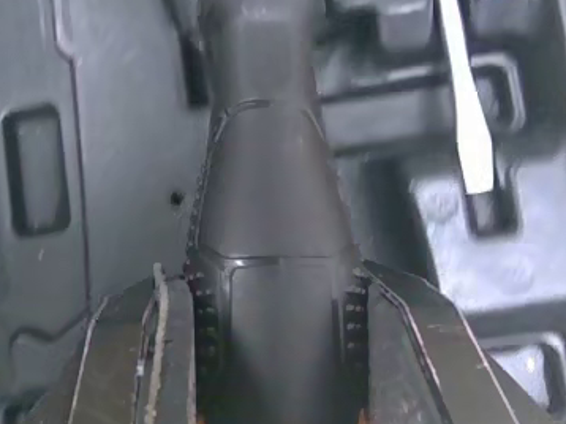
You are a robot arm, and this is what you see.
Question: Given point (516, 329) and point (334, 358), return the one farther from the camera. Tell me briefly.
Answer: Point (516, 329) is the more distant one.

Question: Give me the range from the camera to point (35, 323). Roughly is fine. Tell me briefly.
Answer: The camera is 14 centimetres from point (35, 323).

Question: Work out which of point (285, 412) and point (48, 149) is closer to the camera. Tell me briefly.
Answer: Point (285, 412), by the look of it.

Question: Need depth of point (166, 182) from the camera. Roughly is fine. Tell me briefly.
Answer: The depth is 13 centimetres.

Question: Depth reading at point (100, 179)? Roughly is fine. Tell me briefly.
Answer: Approximately 13 centimetres.

Question: Roughly how far is point (285, 412) from point (334, 358) in the actual scene? Roughly is fine. Tell me briefly.
Answer: Somewhere around 1 centimetre.

